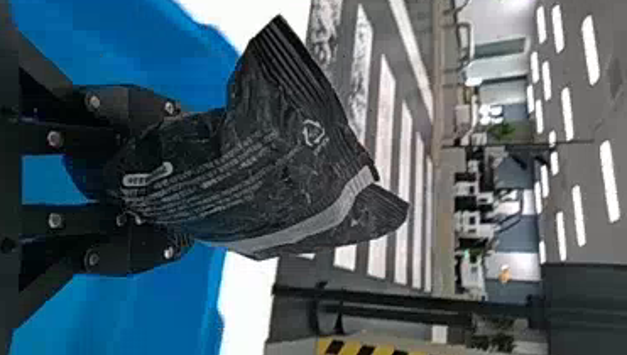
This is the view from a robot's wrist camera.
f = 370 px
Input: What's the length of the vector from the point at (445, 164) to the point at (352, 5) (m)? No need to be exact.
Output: approx. 4.6 meters
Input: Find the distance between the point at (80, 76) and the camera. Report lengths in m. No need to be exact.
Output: approx. 0.3 meters
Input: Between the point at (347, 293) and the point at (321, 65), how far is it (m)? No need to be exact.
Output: approx. 1.5 meters
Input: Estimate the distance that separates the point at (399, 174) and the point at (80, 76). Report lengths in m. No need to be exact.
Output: approx. 4.2 meters
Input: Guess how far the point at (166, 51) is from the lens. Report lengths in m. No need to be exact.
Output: approx. 0.3 meters
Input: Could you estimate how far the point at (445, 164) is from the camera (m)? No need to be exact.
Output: approx. 6.8 meters
